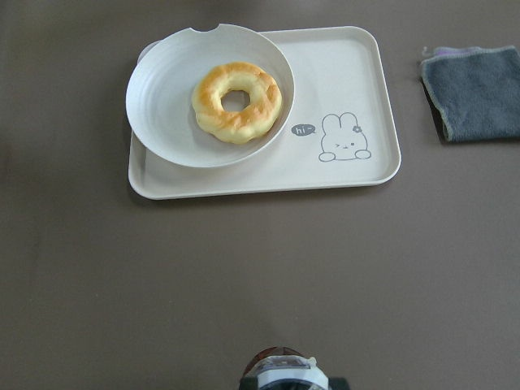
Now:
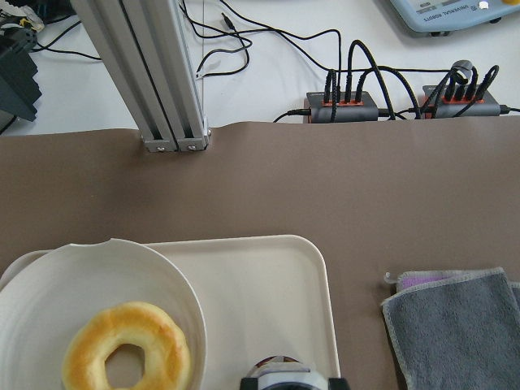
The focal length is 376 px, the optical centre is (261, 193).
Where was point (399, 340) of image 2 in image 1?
[434, 91]
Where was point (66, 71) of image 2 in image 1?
out of view
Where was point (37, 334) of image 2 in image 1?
[167, 92]
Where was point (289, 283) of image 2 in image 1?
[349, 61]
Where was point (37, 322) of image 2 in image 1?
[166, 85]
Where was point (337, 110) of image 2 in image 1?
out of view
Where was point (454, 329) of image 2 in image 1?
[477, 83]
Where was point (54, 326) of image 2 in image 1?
[179, 88]
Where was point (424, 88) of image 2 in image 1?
out of view
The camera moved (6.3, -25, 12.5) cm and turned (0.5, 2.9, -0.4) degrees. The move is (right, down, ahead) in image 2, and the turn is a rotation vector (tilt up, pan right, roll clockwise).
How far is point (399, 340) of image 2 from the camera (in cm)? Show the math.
In image 1: (434, 91)
Lens distortion: small
With the camera's turn undone = (434, 91) rotated by (-0.5, -2.9, 0.4) degrees = (412, 98)
Disparity in y = 98 - 340 = -242 px
Pixels from centre = 98 - 193 = -95 px
Depth = (focal length * move down - pixels from centre * move ahead) / disparity = (376 * (-25) - (-95) * 12.5) / (-242) = (-9400 - (-1187.5)) / (-242) = -8212.5 / (-242) = 33.9 cm
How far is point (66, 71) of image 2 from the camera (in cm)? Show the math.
In image 1: out of view, so can't triangulate
Estimated depth: about 58.2 cm
